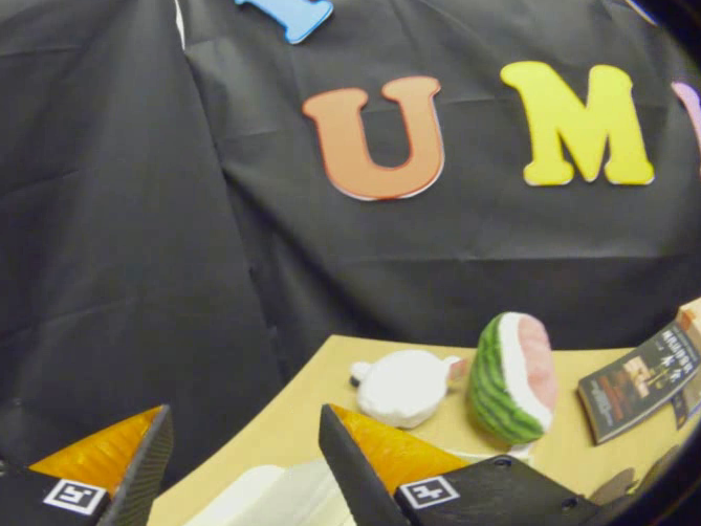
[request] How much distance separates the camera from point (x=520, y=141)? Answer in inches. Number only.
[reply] 25
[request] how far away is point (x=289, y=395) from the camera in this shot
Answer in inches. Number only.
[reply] 26
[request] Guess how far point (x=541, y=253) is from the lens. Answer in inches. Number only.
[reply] 27
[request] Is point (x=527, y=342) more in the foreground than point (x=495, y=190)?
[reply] yes
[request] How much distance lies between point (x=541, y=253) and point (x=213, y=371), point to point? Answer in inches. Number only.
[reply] 36
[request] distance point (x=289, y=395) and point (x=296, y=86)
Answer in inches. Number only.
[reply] 34
